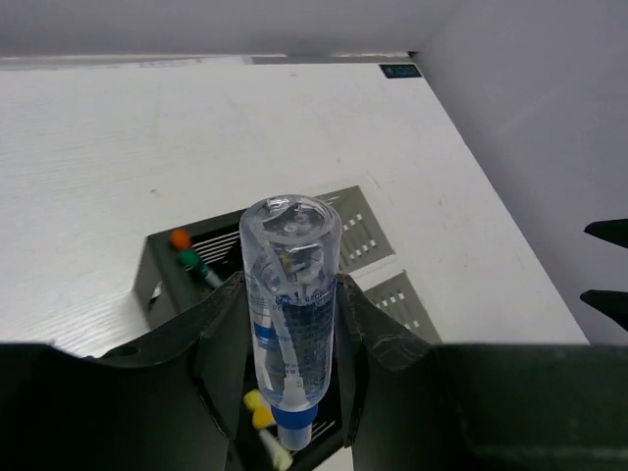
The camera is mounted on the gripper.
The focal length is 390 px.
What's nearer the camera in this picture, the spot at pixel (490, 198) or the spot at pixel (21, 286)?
The spot at pixel (21, 286)
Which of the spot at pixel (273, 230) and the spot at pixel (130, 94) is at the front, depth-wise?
The spot at pixel (273, 230)
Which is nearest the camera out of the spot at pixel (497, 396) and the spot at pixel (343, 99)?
The spot at pixel (497, 396)
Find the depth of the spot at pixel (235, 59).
Approximately 56.1 centimetres
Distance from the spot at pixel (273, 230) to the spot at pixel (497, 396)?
Approximately 9.8 centimetres
